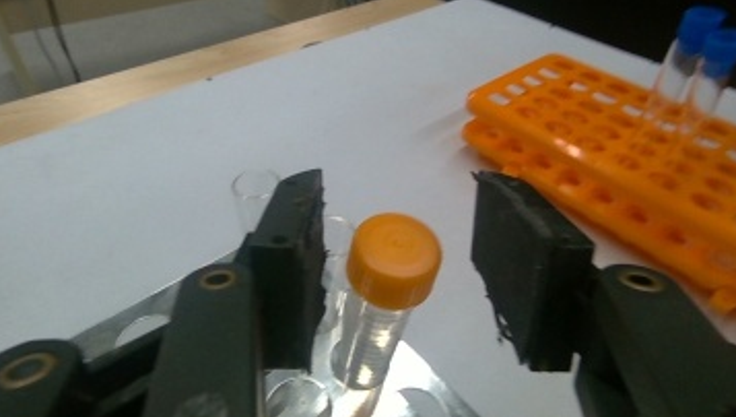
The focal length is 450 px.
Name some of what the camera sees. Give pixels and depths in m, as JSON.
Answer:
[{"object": "metal tube rack", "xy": [419, 391], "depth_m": 0.206}, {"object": "orange-capped tube", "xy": [384, 298], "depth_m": 0.100}]

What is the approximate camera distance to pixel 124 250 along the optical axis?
0.821 feet

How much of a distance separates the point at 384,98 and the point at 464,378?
0.841 feet

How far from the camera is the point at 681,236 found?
263 mm

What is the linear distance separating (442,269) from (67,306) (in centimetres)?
20.1

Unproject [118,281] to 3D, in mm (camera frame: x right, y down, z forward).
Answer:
(-135, 39, 236)

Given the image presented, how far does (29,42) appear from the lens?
1245 millimetres

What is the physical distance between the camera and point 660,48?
1.00 m

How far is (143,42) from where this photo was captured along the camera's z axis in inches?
70.80

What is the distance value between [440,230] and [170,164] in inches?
7.57

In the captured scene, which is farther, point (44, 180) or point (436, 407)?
point (44, 180)

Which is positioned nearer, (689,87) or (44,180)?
(689,87)

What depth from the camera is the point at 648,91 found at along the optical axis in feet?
1.09

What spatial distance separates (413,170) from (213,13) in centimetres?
212.0

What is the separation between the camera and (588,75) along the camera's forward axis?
1.158 ft

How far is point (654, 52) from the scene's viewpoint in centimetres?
101.5

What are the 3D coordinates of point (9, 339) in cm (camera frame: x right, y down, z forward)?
(-17.1, 6.3, 20.6)

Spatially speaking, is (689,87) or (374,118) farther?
(374,118)
